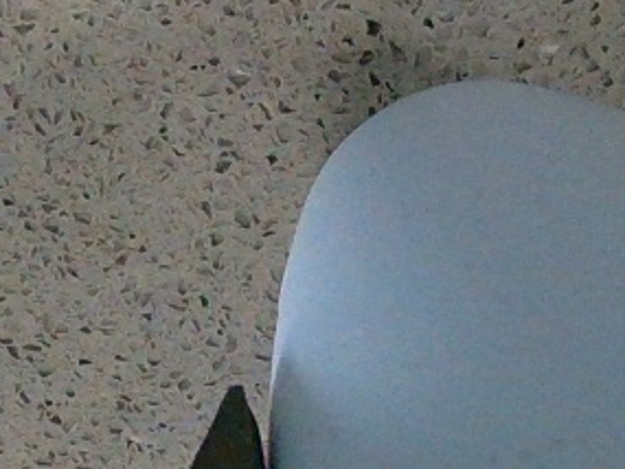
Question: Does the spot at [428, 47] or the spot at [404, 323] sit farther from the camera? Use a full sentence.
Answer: Between the spot at [404, 323] and the spot at [428, 47], the one that lies farther from the camera is the spot at [428, 47].

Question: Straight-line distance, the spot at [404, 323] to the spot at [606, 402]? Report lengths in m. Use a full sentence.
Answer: The spot at [606, 402] lies at a distance from the spot at [404, 323] of about 0.021 metres.

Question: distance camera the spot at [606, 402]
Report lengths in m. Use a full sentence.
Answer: The spot at [606, 402] sits 0.073 metres from the camera.

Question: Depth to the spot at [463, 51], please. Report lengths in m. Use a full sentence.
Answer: The distance between the lens and the spot at [463, 51] is 0.160 metres.

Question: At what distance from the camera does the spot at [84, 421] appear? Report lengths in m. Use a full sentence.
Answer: The spot at [84, 421] lies at roughly 0.169 metres from the camera.

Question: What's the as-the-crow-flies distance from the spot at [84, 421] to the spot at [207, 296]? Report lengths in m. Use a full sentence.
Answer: The distance separating the spot at [84, 421] and the spot at [207, 296] is roughly 0.036 metres.

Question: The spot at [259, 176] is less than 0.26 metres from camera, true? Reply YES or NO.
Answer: YES

